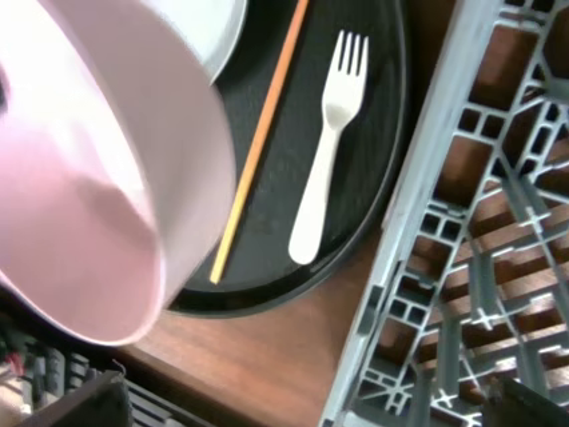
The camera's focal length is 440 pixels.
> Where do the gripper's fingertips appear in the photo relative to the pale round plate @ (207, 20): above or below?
The gripper's fingertips appear below the pale round plate @ (207, 20) in the photo.
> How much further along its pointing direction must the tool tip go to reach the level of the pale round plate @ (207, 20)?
0.258 m along the approach axis.
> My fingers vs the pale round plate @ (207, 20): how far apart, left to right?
For the pale round plate @ (207, 20): 0.069 m to the left.
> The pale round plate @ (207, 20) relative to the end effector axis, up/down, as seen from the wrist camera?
Target offset 0.085 m up.
